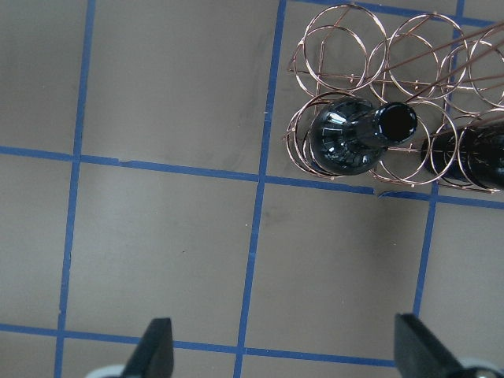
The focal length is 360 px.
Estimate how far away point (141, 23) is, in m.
0.468
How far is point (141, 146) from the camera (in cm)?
47.9
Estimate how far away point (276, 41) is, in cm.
47.7
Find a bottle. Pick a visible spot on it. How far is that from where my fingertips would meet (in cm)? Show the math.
Where the fingertips would meet: pixel (281, 323), depth ≈ 16.0 cm
Bottle: pixel (352, 133), depth ≈ 29.0 cm
Forward = object depth − fingertip depth = 29.0 − 16.0 = 13.0 cm
Right of the fingertips ≈ 6.5 cm
Down from the fingertips ≈ -10.2 cm
Total distance = √(forward² + right² + down²) = √(13.0² + 6.5² + (-10.2)²) = 17.8 cm
